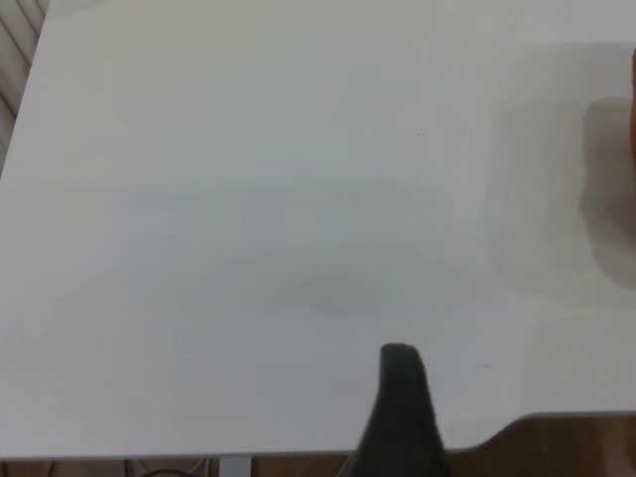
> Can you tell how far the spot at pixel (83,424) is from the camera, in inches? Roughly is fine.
Maybe 18 inches.
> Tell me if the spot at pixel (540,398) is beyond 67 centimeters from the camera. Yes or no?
no
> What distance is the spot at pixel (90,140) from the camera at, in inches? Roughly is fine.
Approximately 23 inches.
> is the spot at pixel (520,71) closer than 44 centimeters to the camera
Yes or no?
no
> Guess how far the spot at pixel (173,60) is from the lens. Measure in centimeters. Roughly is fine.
I'd say 63 centimeters.
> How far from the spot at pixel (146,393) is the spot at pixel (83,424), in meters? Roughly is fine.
Just about 0.05 meters.
